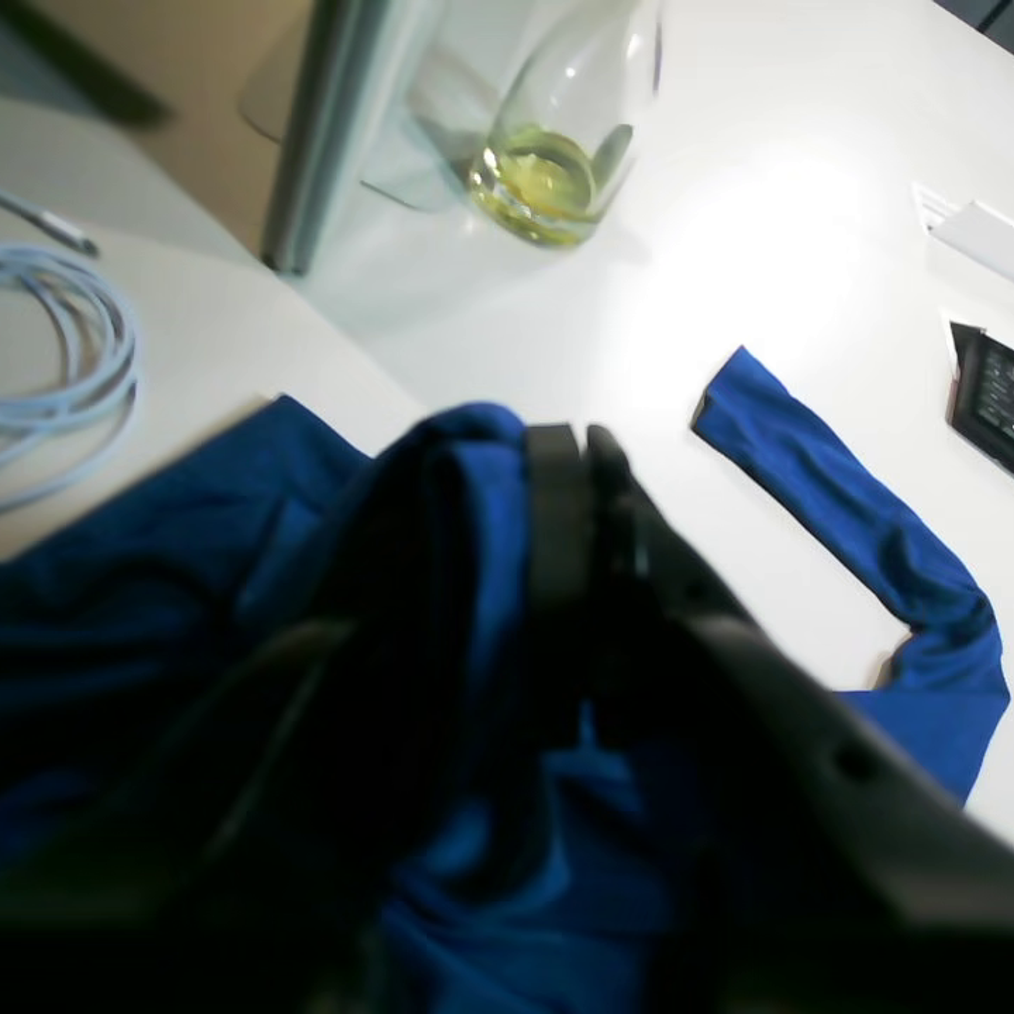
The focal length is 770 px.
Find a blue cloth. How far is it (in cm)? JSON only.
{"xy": [940, 709], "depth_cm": 44.9}
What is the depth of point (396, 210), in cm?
48.3
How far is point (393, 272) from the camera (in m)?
0.45
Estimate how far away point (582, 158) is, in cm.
51.2
